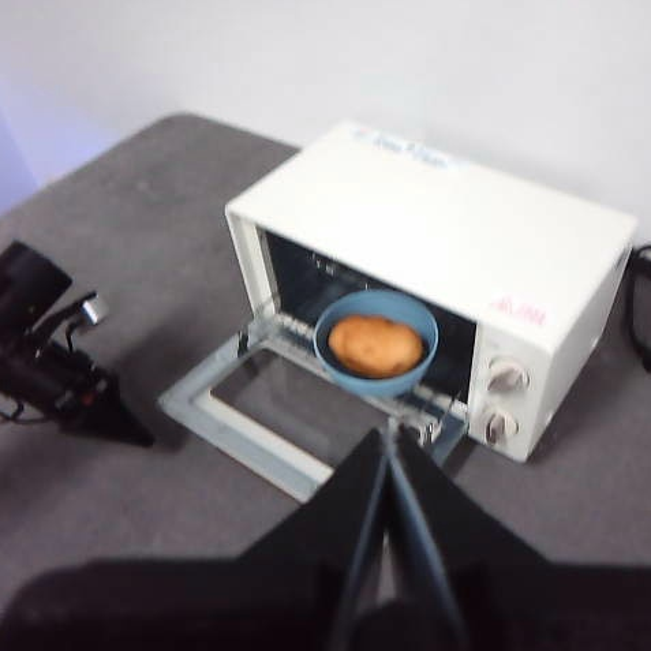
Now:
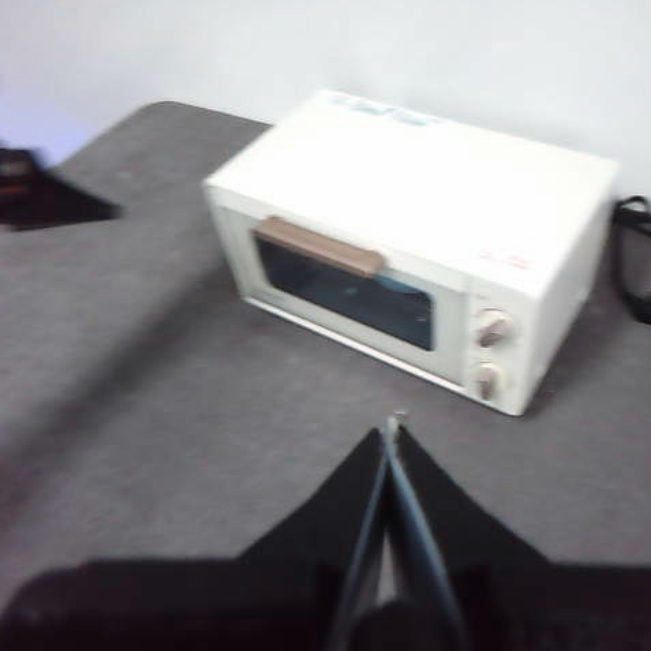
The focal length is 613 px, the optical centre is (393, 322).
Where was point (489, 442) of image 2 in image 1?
[492, 486]
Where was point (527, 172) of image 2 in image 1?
[549, 220]
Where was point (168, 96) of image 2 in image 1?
[189, 107]
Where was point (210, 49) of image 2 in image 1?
[239, 67]
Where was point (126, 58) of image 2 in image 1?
[154, 68]
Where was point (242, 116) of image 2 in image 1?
[263, 134]
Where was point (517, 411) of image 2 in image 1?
[523, 457]
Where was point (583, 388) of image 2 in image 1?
[589, 437]
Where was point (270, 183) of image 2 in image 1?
[293, 213]
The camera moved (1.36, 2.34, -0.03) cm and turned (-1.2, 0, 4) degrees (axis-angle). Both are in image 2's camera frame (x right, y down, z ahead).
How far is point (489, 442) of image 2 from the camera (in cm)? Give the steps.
Same point in image 1: (492, 486)
Lens distortion: small
With the camera's turn undone = (492, 486) rotated by (1.2, 0, -4) degrees = (502, 465)
Disparity in y = 465 − 442 = 23 px
Pixels from centre = 465 − 322 = 143 px
Depth = (focal length × move down − pixels from centre × move ahead) / disparity = (613 × 2.34 − 143 × (-0.03)) / 23 = (1434.42 − (-4.29)) / 23 = 1438.71 / 23 = 62.6 cm
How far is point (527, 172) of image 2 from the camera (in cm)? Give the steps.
Same point in image 1: (549, 220)
Lens distortion: small
With the camera's turn undone = (549, 220) rotated by (1.2, 0, -4) degrees = (542, 196)
Disparity in y = 196 − 172 = 24 px
Pixels from centre = 196 − 322 = -126 px
Depth = (focal length × move down − pixels from centre × move ahead) / disparity = (613 × 2.34 − (-126) × (-0.03)) / 24 = (1434.42 − 3.78) / 24 = 1430.64 / 24 = 59.6 cm
